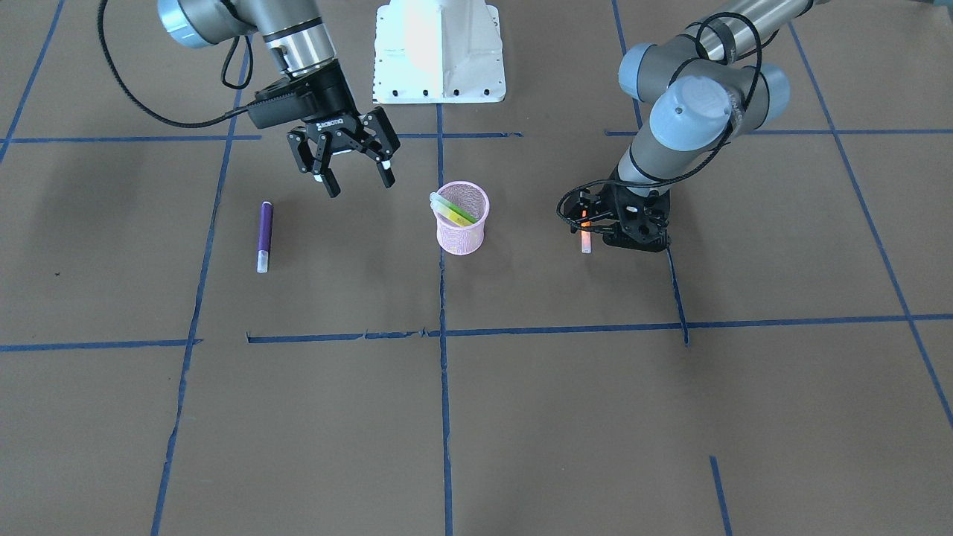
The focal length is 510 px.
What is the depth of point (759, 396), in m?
0.814
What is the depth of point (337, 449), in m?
0.756
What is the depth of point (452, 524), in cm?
72.2
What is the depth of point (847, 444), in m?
0.785
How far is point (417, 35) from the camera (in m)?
0.990
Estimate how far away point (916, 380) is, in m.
0.840
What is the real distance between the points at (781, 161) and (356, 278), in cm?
84.9
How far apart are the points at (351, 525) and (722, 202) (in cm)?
83.7
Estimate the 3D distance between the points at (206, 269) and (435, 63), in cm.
56.7
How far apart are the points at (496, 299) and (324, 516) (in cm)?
41.0
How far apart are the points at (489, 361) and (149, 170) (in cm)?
70.9
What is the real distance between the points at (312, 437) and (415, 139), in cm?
56.5
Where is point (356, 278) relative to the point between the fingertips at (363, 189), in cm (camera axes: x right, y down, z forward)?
-4.4, 12.9, 13.9
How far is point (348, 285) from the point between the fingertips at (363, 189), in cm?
19.8
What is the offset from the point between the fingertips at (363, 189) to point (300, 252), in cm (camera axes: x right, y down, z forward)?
-14.2, 8.4, 15.1
